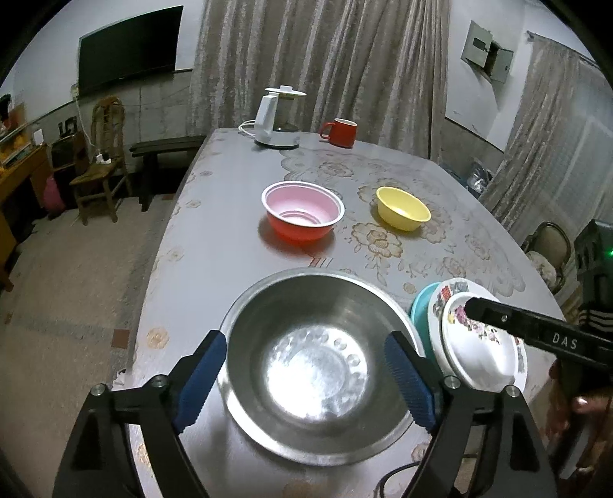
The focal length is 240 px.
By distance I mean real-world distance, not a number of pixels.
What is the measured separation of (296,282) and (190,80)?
1899mm

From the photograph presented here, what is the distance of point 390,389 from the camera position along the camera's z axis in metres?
0.188

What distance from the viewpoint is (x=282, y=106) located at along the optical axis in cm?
51.8

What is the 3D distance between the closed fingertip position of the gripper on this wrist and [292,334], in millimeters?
103

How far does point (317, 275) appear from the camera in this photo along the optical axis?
0.229 meters

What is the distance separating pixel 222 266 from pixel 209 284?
31mm

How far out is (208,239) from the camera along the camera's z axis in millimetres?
312

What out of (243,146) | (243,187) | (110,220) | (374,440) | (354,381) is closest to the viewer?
(374,440)

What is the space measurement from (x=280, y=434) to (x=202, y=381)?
0.303ft

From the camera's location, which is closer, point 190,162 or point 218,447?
point 218,447

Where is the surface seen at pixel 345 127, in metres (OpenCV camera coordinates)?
(0.131, -0.454, 0.657)

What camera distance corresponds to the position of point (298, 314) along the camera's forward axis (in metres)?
0.234

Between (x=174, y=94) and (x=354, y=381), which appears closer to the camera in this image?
(x=354, y=381)

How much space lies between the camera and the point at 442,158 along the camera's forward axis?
2.112m

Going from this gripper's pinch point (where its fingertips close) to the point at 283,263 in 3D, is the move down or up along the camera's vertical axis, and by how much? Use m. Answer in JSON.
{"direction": "up", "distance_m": 0.040}

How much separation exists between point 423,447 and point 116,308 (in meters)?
1.430

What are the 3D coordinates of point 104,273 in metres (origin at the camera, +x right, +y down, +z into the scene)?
(-1.277, 0.035, 1.103)

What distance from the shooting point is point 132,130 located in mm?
1365

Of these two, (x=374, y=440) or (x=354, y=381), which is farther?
(x=354, y=381)

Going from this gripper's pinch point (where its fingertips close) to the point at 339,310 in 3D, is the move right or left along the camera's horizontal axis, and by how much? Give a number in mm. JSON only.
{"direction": "right", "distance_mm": 36}

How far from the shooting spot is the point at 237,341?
0.180m

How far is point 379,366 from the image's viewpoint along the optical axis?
21.4 centimetres

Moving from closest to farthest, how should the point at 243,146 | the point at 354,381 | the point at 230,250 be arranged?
1. the point at 354,381
2. the point at 230,250
3. the point at 243,146

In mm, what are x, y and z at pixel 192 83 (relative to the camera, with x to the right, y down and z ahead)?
(-833, -1368, 1191)

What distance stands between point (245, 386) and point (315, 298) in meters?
0.110

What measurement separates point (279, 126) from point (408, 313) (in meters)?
0.570

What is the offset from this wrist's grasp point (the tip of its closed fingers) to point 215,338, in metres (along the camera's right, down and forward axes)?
(-0.043, -0.001, -0.026)
